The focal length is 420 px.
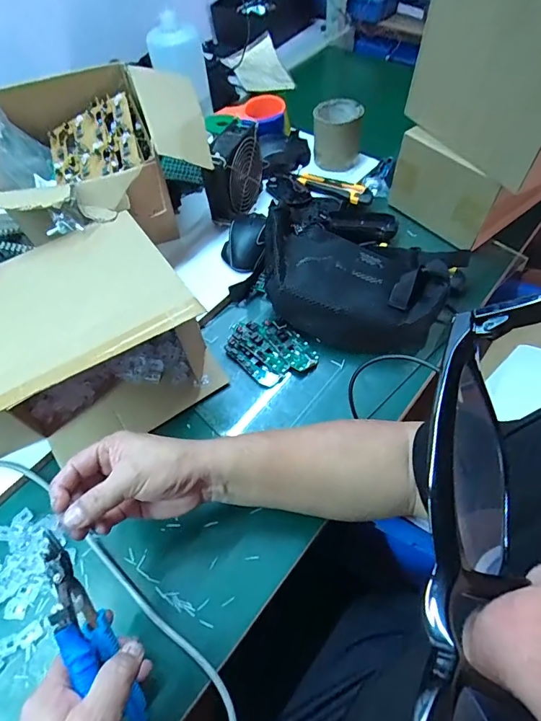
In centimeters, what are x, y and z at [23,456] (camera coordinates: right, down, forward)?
(-29.4, 11.4, 50.1)

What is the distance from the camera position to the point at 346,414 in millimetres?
535

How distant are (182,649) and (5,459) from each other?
29.5cm

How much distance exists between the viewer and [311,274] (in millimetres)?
552

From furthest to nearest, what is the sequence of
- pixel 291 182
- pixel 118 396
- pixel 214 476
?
pixel 291 182, pixel 118 396, pixel 214 476

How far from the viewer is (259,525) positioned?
46.0cm

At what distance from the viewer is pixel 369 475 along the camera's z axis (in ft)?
1.323

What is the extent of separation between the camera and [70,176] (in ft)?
1.987

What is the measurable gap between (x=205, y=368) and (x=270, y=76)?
0.898 meters

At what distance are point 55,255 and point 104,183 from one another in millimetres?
108

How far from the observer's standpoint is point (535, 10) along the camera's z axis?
0.298 metres

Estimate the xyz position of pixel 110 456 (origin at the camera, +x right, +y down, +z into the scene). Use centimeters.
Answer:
(-14.9, 8.9, 39.1)

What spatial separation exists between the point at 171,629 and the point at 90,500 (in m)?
0.162

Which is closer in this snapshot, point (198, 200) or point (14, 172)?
point (14, 172)

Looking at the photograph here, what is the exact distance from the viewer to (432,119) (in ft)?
1.843

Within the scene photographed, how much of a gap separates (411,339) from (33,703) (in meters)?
0.497

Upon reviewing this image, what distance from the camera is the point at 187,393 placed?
1.764ft

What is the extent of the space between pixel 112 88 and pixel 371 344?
1.762ft

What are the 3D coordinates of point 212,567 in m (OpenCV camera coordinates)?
(-0.061, 0.216, 0.441)

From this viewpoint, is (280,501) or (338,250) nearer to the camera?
(280,501)

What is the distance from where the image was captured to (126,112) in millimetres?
596

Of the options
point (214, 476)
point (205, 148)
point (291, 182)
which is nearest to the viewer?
point (214, 476)

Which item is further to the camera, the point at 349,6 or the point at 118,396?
the point at 349,6
